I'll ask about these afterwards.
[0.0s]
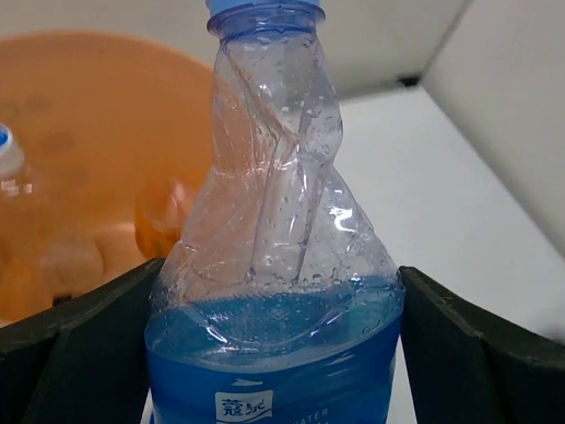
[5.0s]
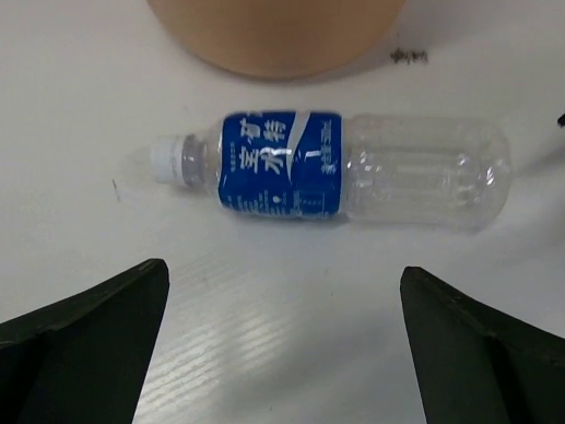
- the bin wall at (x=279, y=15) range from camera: 24.8 cm
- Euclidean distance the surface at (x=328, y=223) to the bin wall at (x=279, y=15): 12.9 cm
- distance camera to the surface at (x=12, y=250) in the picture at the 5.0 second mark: 28.1 cm
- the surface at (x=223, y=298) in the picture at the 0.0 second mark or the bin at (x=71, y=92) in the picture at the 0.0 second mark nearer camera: The surface at (x=223, y=298) in the picture at the 0.0 second mark
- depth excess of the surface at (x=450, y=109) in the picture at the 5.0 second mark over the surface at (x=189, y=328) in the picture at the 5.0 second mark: 4.9 cm
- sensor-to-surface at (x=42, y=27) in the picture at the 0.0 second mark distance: 45.3 cm
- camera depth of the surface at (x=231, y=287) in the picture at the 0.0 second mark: 9.8 cm
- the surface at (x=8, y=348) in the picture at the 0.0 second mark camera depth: 7.3 cm
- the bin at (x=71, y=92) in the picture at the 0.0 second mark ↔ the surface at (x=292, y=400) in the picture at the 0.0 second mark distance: 34.1 cm
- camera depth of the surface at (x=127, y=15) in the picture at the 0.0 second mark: 48.2 cm
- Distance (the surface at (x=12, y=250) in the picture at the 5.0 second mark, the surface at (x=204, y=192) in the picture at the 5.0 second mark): 12.8 cm
